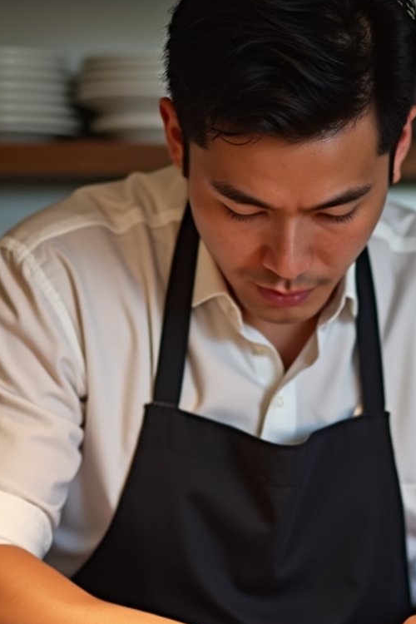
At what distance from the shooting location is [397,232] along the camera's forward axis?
203 cm

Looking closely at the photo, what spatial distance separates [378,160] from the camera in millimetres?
1635

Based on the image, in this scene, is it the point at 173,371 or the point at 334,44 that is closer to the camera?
the point at 334,44

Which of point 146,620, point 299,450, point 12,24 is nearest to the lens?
point 146,620

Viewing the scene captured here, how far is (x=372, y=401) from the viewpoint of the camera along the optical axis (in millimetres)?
1913

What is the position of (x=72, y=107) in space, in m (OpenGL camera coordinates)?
(-0.23, 0.35, -2.94)

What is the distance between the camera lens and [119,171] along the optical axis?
277 cm

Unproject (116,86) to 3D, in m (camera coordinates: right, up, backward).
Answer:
(-0.15, 0.37, -2.80)

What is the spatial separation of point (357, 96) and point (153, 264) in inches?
17.3

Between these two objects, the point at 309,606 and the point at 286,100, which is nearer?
the point at 286,100

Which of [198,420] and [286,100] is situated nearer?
[286,100]

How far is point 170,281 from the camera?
1.91 m

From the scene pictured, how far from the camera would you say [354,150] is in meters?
1.58

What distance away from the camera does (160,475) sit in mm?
1843

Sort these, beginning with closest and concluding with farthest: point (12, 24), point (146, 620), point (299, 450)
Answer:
1. point (146, 620)
2. point (299, 450)
3. point (12, 24)

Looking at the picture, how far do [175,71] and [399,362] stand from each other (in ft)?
1.61

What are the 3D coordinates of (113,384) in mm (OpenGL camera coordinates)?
(-105, -81, -1863)

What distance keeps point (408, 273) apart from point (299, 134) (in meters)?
0.48

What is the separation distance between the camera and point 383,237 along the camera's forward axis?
79.4 inches

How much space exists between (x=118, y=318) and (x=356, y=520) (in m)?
0.35

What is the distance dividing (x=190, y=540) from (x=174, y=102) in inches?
18.8

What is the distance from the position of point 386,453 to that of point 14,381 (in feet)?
1.42

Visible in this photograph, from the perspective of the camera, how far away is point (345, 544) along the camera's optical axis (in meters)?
1.87
